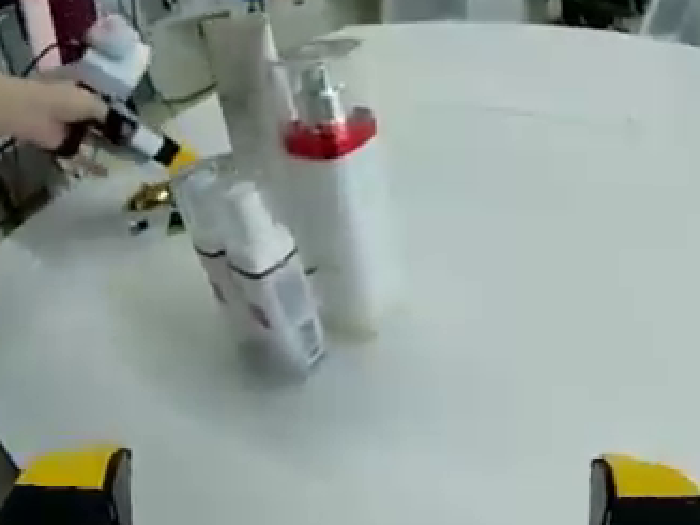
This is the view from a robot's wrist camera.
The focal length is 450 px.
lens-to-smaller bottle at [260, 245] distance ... 7.8 in.
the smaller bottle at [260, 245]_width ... 1.3 in.
